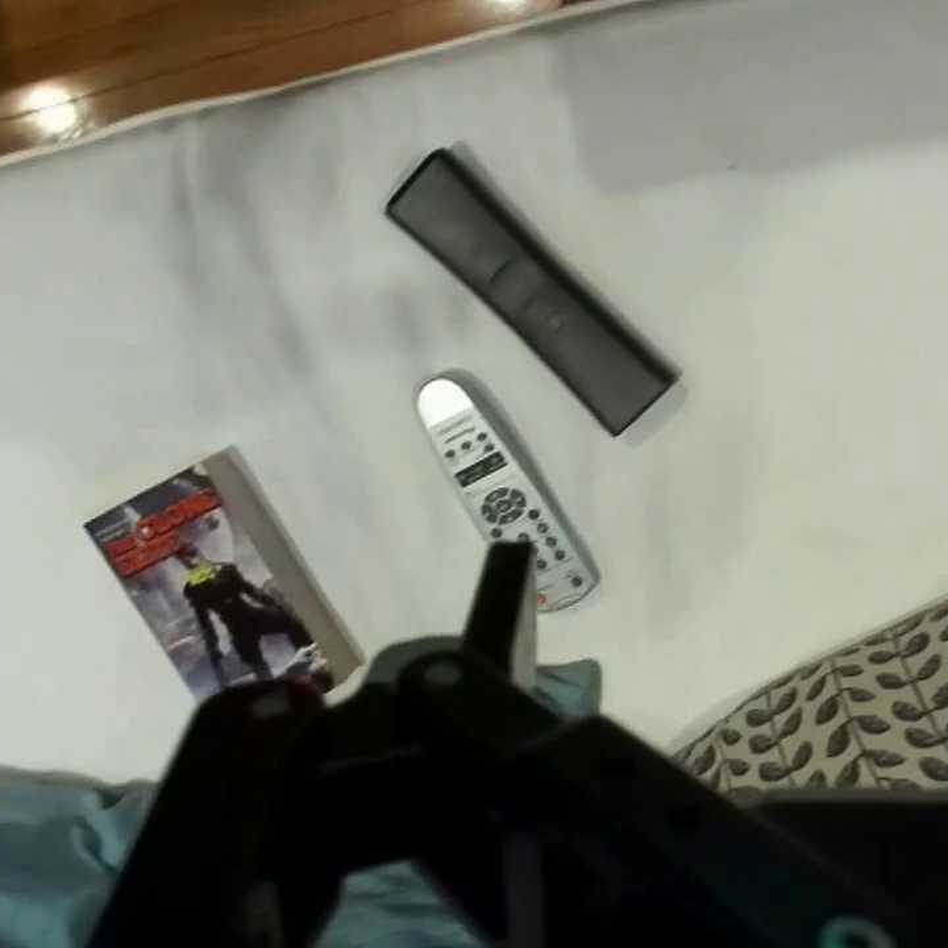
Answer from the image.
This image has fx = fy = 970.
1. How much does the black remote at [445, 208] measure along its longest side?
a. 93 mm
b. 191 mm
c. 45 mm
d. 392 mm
b
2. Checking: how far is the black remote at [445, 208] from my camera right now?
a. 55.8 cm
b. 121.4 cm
a
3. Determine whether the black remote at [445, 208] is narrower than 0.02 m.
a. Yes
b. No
b
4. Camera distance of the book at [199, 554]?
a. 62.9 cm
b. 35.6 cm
a
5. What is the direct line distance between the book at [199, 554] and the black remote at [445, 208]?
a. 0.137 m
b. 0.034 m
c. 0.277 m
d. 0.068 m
c
